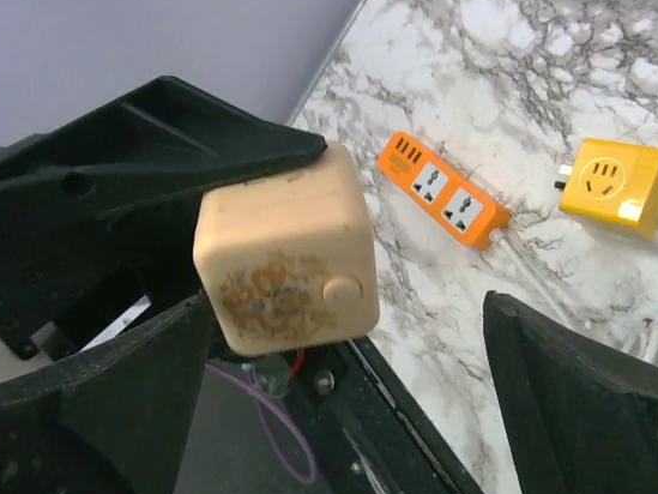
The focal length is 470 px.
**Question:** If this image were mirrored left-to-right, would the orange power strip then be to the right or left of the yellow cube adapter @ (619, 184)?
**Answer:** right

**Question:** In the picture, if the yellow cube adapter @ (619, 184) slid a little to the right, would the sideways gap between the yellow cube adapter @ (619, 184) and the beige cube plug adapter @ (285, 240) widen?
**Answer:** yes

**Question:** To get the orange power strip sliding away from the beige cube plug adapter @ (285, 240), which side of it do I hit, right or left, camera view?
**Answer:** left

**Question:** If the orange power strip gets picked up only if it is not farther from the camera than the beige cube plug adapter @ (285, 240), does the orange power strip get picked up?
**Answer:** no

**Question:** When painting this scene from back to front, would the beige cube plug adapter @ (285, 240) be painted after the orange power strip?
**Answer:** yes

